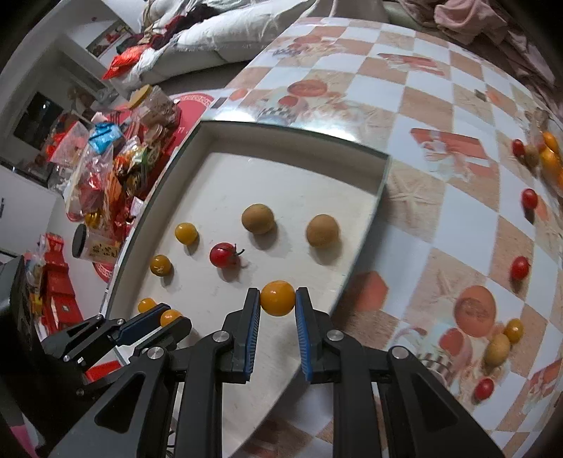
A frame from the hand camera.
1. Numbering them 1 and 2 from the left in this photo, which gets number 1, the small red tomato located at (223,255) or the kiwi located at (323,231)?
the small red tomato
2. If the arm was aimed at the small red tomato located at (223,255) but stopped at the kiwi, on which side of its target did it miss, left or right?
right
